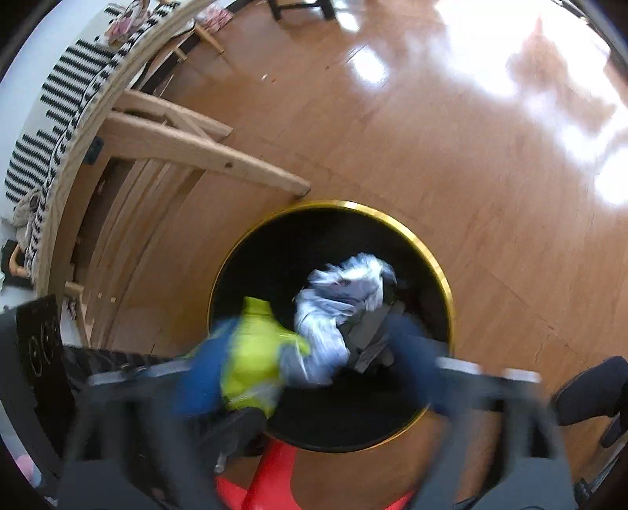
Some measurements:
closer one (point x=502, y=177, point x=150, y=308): point x=502, y=177
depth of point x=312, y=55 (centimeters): 64.4
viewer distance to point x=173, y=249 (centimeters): 67.0
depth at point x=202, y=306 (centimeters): 58.7
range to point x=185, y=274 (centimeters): 63.1
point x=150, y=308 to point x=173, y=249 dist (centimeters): 23.3
